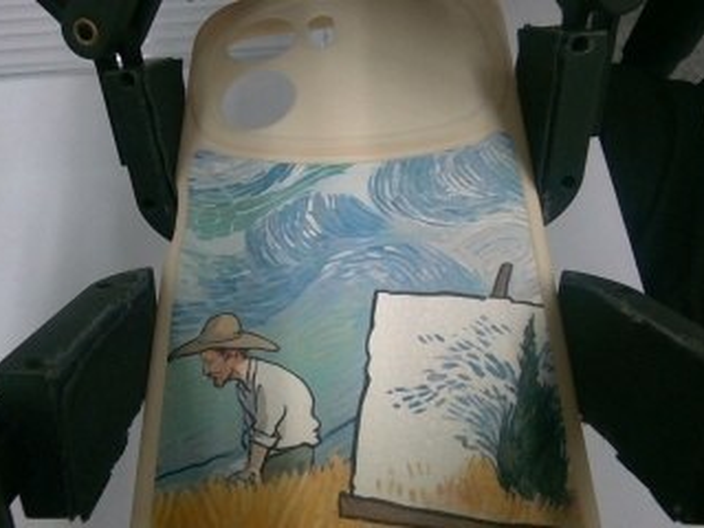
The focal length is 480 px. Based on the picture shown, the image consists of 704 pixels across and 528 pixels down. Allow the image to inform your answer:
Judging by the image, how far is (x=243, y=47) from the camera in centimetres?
10.5

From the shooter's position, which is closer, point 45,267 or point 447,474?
point 447,474

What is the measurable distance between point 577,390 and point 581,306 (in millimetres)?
14

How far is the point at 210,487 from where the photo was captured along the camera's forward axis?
72mm

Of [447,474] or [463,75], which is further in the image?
[463,75]

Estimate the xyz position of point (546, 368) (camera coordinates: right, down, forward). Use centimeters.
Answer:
(3.3, 1.8, 8.4)

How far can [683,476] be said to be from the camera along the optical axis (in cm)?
6.5

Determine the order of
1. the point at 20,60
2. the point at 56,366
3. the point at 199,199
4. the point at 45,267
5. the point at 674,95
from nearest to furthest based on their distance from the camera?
the point at 56,366 < the point at 199,199 < the point at 45,267 < the point at 20,60 < the point at 674,95

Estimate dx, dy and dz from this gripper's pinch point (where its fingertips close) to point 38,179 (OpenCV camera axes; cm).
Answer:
(-15.3, -4.9, 10.6)

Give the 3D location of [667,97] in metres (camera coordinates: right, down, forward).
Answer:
(0.212, -0.112, 0.338)

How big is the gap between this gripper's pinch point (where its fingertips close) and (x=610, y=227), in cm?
16.6

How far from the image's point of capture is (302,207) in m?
0.09

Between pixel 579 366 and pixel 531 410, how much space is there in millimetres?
12

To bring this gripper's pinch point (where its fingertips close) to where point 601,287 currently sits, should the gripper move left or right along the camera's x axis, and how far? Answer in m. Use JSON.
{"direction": "right", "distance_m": 0.041}

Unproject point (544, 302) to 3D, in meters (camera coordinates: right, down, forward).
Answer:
(0.034, 0.007, 0.088)

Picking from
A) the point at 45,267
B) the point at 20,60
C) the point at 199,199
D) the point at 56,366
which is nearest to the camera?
the point at 56,366

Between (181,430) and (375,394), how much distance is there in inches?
1.26

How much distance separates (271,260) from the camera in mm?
86

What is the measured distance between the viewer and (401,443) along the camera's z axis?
76 mm

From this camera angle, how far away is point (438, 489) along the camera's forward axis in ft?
0.24

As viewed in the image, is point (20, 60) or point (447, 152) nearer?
point (447, 152)

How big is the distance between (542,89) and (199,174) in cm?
6.9

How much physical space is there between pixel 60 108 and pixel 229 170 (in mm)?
195

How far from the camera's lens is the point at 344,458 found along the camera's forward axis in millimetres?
75

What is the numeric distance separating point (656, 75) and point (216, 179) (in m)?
0.37

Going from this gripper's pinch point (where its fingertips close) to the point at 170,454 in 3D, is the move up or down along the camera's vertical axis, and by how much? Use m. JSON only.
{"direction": "down", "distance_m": 0.023}

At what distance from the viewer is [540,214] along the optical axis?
0.10 m
